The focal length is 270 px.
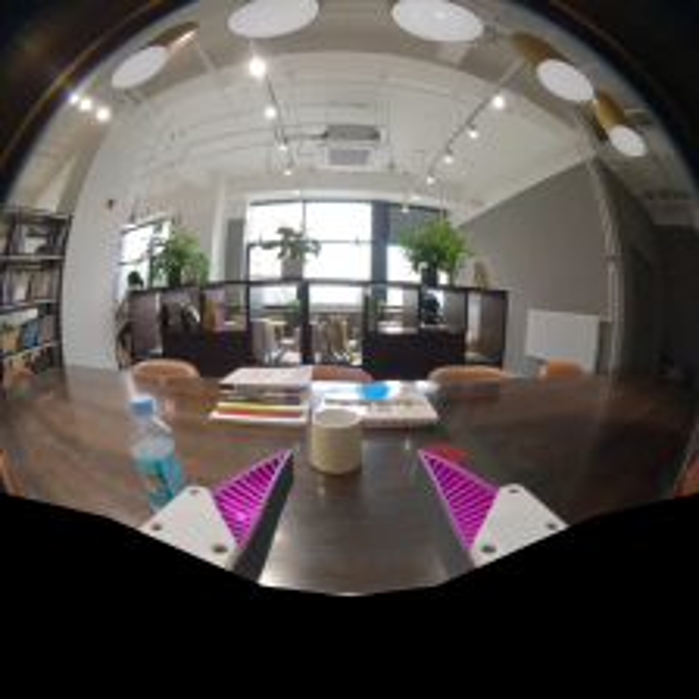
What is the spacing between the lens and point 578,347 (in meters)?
2.40

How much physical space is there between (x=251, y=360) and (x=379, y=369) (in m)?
0.85

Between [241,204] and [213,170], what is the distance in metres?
1.23

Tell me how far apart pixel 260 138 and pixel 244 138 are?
0.942 feet

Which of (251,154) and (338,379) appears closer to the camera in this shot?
(338,379)

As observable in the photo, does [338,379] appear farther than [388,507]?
Yes

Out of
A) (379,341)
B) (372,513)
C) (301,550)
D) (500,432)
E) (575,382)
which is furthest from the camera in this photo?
(379,341)

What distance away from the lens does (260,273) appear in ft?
19.30

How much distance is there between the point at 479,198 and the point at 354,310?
3.72m

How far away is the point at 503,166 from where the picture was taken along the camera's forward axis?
11.592 feet

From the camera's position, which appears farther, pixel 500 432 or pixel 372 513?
pixel 500 432

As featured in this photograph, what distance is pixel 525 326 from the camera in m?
3.56

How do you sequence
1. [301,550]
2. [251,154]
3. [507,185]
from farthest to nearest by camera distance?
1. [251,154]
2. [507,185]
3. [301,550]

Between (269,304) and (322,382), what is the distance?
5.29 metres

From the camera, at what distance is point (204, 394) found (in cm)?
76.1

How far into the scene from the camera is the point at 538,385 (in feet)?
2.88

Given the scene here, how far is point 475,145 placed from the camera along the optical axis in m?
3.27

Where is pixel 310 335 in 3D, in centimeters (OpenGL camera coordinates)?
(-25.2, 8.3, -171.5)

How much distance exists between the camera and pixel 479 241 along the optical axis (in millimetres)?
4881

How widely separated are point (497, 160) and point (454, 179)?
1483 mm

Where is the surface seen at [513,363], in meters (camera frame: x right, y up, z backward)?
(2.622, -0.240, -3.836)

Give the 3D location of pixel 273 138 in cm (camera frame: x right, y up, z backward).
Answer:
(-136.0, 368.7, -357.3)

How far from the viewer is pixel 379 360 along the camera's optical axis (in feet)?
5.72
